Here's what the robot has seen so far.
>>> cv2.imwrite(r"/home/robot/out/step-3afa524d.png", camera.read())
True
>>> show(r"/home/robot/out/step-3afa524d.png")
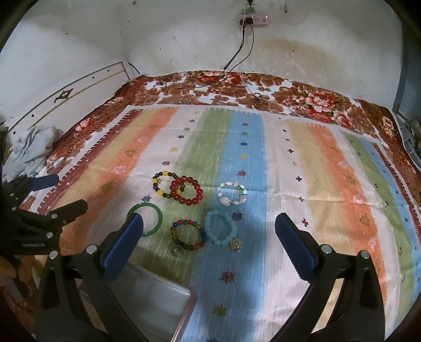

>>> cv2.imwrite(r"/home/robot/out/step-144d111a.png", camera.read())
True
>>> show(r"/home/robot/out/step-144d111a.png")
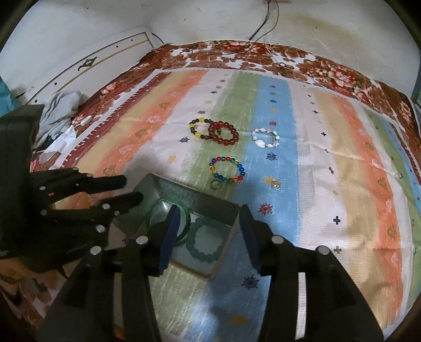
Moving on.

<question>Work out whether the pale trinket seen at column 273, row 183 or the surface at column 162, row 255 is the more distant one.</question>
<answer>pale trinket seen at column 273, row 183</answer>
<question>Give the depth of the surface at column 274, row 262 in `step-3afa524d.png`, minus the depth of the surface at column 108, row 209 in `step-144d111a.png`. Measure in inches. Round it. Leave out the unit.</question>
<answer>4</answer>
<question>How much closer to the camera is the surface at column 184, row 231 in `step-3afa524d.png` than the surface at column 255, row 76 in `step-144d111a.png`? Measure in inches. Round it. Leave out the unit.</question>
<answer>12</answer>
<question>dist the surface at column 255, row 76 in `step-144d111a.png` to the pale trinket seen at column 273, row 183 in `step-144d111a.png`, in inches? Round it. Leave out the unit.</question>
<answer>20</answer>
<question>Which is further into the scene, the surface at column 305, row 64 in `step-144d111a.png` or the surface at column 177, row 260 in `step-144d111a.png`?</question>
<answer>surface at column 305, row 64 in `step-144d111a.png`</answer>
